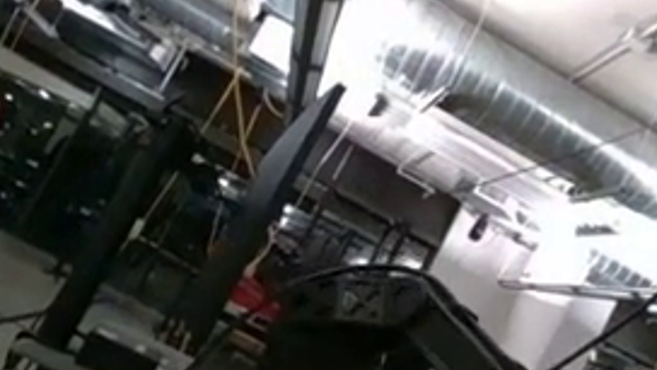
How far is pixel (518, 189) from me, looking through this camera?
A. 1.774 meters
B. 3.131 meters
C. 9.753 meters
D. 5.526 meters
D
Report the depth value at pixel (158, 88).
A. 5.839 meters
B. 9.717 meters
A
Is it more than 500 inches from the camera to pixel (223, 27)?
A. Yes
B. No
B
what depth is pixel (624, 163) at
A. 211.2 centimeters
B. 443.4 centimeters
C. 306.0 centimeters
B
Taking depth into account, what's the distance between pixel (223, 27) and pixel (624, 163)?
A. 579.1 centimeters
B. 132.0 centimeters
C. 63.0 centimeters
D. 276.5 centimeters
D
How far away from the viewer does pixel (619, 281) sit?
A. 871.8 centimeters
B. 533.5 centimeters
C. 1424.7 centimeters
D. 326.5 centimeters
B
